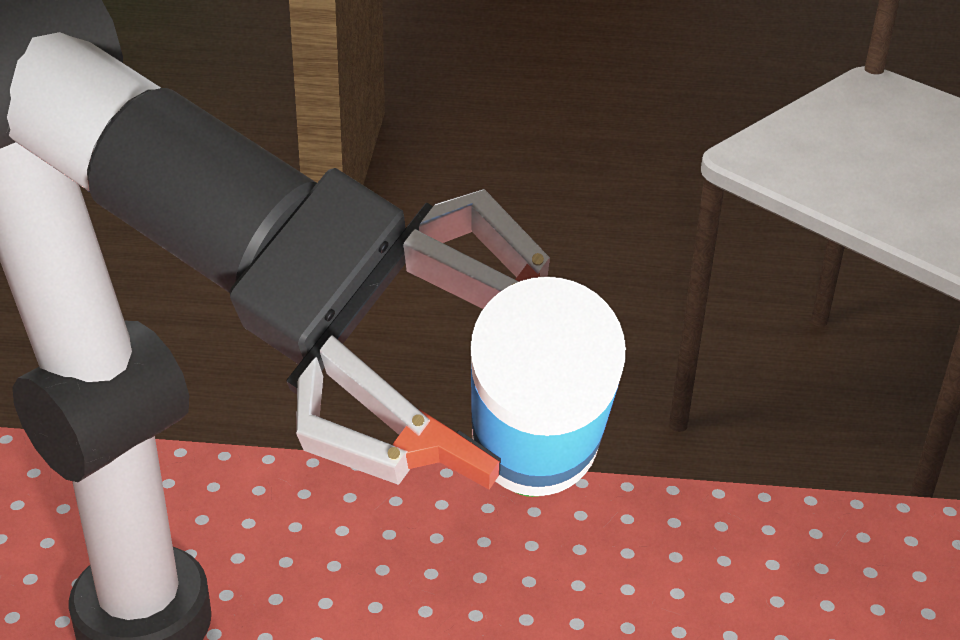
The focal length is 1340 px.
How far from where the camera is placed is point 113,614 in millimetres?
845

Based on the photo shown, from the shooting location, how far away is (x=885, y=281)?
7.684 feet

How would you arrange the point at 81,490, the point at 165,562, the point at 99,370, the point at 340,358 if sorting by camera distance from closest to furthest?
1. the point at 340,358
2. the point at 99,370
3. the point at 81,490
4. the point at 165,562

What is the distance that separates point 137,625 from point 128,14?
2.551 m

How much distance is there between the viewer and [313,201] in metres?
0.515

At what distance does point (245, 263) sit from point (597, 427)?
0.487ft

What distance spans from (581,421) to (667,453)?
5.131 feet

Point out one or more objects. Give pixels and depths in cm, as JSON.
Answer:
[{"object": "bottle", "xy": [544, 381], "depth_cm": 43.4}]

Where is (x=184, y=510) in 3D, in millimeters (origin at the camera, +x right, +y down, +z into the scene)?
(-213, 138, 971)

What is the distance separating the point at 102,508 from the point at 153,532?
4.0cm

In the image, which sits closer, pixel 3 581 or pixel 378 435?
pixel 3 581

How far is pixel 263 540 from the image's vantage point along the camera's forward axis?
95.0 centimetres

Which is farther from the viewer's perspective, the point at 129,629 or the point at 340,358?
the point at 129,629

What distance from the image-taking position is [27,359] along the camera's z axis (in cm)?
211.3

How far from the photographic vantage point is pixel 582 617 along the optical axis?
90.0 centimetres

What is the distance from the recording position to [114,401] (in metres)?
0.740

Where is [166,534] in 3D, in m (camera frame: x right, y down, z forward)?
(-0.194, 0.133, 0.832)

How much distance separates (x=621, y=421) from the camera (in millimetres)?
2028
